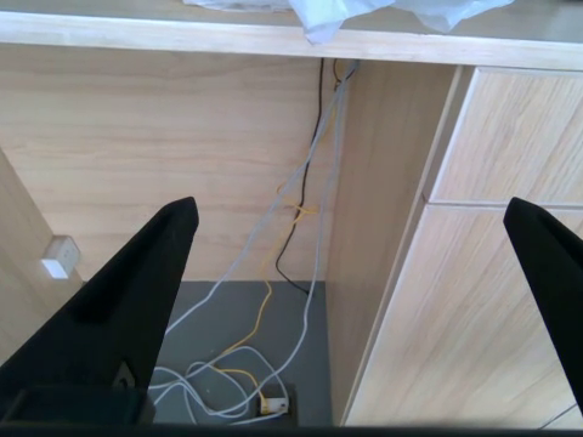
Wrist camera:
Query: Please compare the point at <63, 153> and the point at <80, 217> and say which is nearer to the camera. Reply in plain English.
Result: The point at <63, 153> is nearer.
Query: I need to know which is nearer the camera, the point at <199, 338> or the point at <456, 45>. Reply in plain English.
Result: Should be the point at <456, 45>.
Query: Does the point at <262, 312> or the point at <366, 165> sit farther from the camera? Reply in plain English.
Result: The point at <262, 312> is deeper.
Query: How far is the point at <290, 345> from me, looking through this camera? Reply in plain English.
Result: Its depth is about 40.6 inches.
